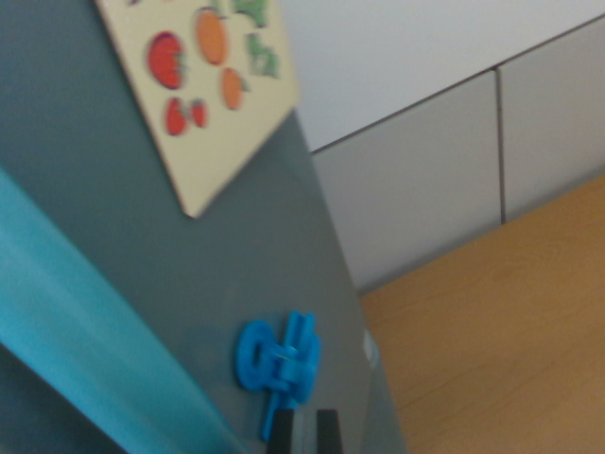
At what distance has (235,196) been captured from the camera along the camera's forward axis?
0.202 m

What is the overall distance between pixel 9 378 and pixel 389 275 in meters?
0.506

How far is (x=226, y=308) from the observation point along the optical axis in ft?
0.602

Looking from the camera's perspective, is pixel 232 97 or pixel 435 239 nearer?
pixel 232 97

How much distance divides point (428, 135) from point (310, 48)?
0.143m

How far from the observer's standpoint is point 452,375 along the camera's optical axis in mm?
491

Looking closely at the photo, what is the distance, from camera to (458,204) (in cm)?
57.1

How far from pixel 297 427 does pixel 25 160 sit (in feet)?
0.274

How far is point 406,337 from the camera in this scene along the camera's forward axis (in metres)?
0.530

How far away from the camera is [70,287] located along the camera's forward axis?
4.17 inches

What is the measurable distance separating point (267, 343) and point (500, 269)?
40.4cm

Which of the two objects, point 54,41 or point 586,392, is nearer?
point 54,41

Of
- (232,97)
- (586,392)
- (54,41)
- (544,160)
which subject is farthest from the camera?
(544,160)

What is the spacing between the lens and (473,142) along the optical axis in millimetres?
530

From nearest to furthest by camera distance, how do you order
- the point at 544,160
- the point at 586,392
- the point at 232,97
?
the point at 232,97, the point at 586,392, the point at 544,160

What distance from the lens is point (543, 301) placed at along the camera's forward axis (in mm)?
513

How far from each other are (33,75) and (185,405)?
0.254 feet

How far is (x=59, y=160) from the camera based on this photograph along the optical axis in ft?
0.403

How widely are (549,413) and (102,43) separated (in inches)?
16.71

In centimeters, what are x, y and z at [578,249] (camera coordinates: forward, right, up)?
(54.0, 25.1, -1.5)

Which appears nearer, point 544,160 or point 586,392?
point 586,392

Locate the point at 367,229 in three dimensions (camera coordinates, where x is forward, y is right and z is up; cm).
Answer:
(55.2, 5.8, 0.4)

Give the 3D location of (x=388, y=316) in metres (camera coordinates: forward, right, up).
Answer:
(0.554, 0.078, -0.080)
